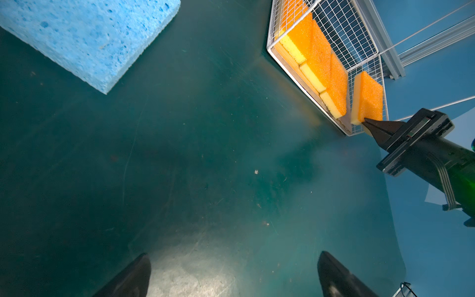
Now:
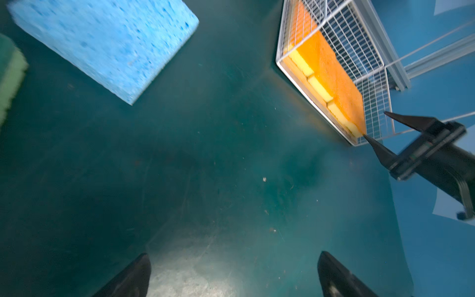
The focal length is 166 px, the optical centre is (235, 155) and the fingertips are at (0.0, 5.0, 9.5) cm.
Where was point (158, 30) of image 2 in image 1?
[133, 11]
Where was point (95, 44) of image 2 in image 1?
[58, 25]
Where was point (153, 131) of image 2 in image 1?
[131, 123]
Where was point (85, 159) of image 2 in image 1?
[54, 154]
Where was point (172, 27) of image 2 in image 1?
[150, 7]
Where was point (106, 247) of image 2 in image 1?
[83, 250]
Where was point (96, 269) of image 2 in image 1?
[72, 273]
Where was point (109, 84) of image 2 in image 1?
[78, 71]
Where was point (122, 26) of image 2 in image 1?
[91, 5]
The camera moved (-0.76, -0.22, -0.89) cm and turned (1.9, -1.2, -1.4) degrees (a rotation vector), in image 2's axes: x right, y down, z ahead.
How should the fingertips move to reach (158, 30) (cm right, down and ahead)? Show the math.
Match in image 1: (133, 11)
Lens distortion: small
Corrected for the turn = (133, 11) rotated by (-1.9, 1.2, 1.4) degrees = (144, 20)
Parallax in x = 144 - 158 = -14 px
Pixels from centre = 144 - 235 = -91 px
Depth = (focal length * move right - pixels from centre * move ahead) / parallax = (166 * (-0.76) - (-91) * (-0.89)) / (-14) = (-126.16 - 80.99) / (-14) = -207.15 / (-14) = 14.8 cm
Right of the camera ~ -6.8 cm
Down from the camera ~ -10.5 cm
Offset = (right, down, depth) - fingertips = (-6.8, -10.5, 14.8) - (0.0, 5.0, 9.5) = (-6.8, -15.5, 5.3) cm
Would the fingertips close on that exact spot? no
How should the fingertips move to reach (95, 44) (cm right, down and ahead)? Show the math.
Match in image 1: (58, 25)
Lens distortion: small
Corrected for the turn = (58, 25) rotated by (-1.9, 1.2, 1.4) degrees = (72, 32)
Parallax in x = 72 - 95 = -23 px
Pixels from centre = 72 - 235 = -163 px
Depth = (focal length * move right - pixels from centre * move ahead) / parallax = (166 * (-0.76) - (-163) * (-0.89)) / (-23) = (-126.16 - 145.07) / (-23) = -271.23 / (-23) = 11.8 cm
Right of the camera ~ -9.9 cm
Down from the camera ~ -7.5 cm
Offset = (right, down, depth) - fingertips = (-9.9, -7.5, 11.8) - (0.0, 5.0, 9.5) = (-9.9, -12.5, 2.3) cm
Would the fingertips close on that exact spot? no
